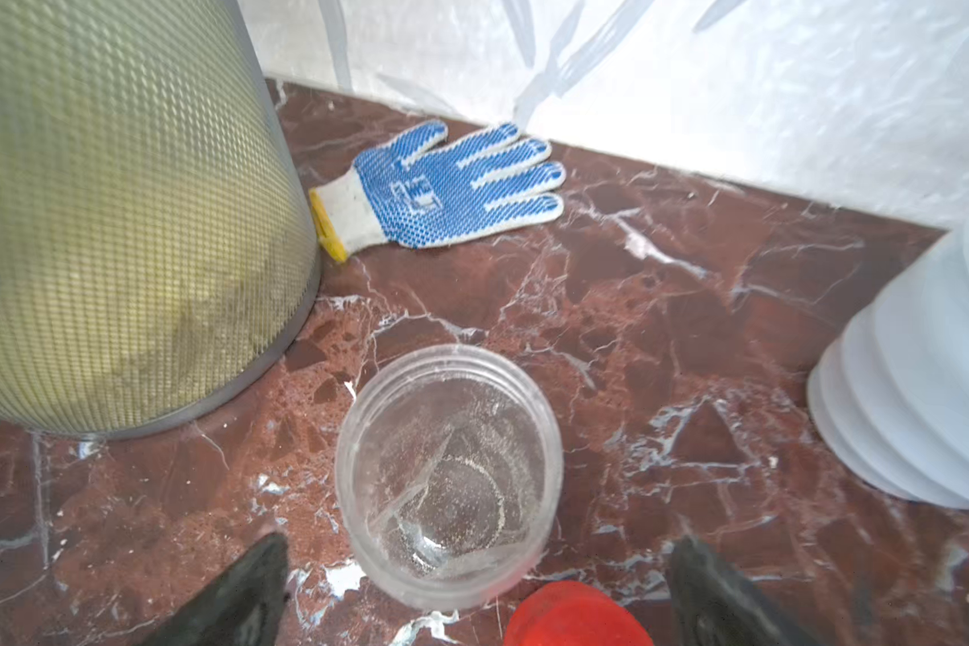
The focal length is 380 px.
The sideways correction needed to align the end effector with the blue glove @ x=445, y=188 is 3.0 centimeters to the left.
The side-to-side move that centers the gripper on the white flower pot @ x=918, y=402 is 20.0 centimeters to the right.
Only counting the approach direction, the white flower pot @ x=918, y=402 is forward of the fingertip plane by 8.2 centimeters.
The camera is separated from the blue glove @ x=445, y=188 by 33.2 centimeters.
